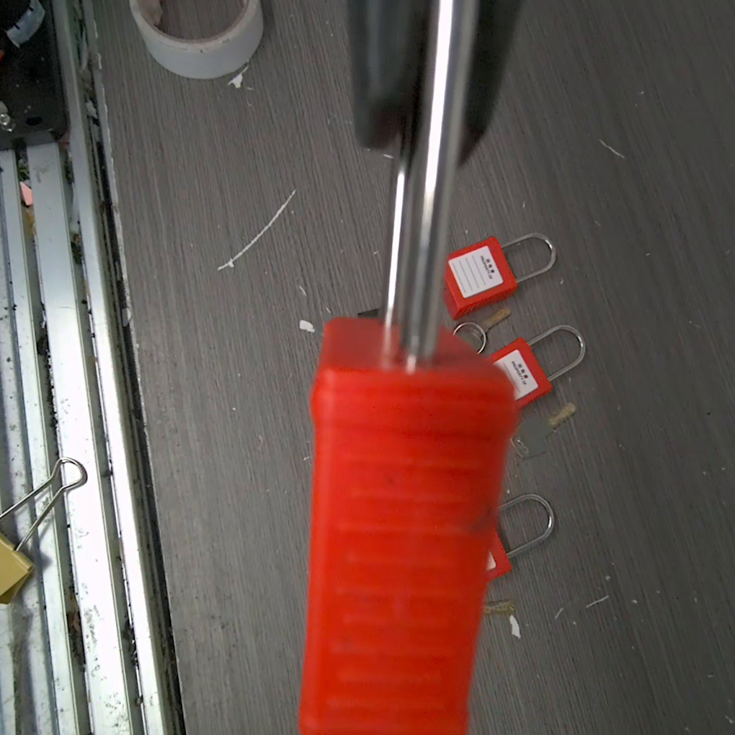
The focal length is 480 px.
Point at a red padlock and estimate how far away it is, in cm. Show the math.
Pixel: (479, 279)
Opposite edges: (485, 240), (508, 296)
Size in pixels = √((508 − 485)² + (296 − 240)²) = 61 px
Actual size ≈ 4.0 cm
Depth = focal length × actual size ÷ size in pixels = 480 × 4.0 ÷ 61 = 31.5 cm
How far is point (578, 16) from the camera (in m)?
0.398
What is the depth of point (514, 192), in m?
0.366
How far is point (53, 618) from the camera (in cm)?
29.5
